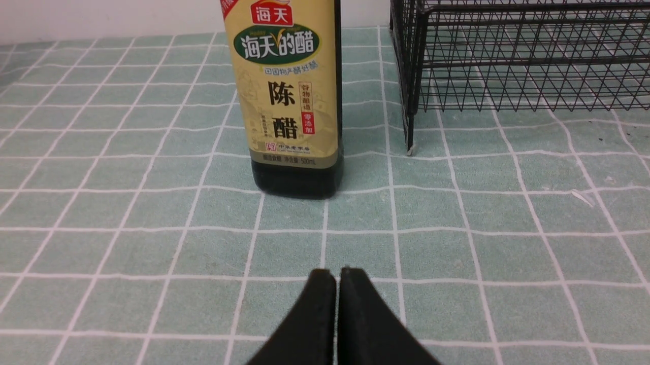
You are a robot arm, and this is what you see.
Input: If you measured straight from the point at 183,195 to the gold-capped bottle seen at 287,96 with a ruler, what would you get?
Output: 0.12 metres
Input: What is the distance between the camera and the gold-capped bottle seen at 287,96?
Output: 0.27 metres
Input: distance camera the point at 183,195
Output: 0.34 metres
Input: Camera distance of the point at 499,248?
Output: 0.29 metres
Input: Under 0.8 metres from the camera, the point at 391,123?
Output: yes
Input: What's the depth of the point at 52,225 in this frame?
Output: 0.32 metres
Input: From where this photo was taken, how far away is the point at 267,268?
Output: 0.29 metres
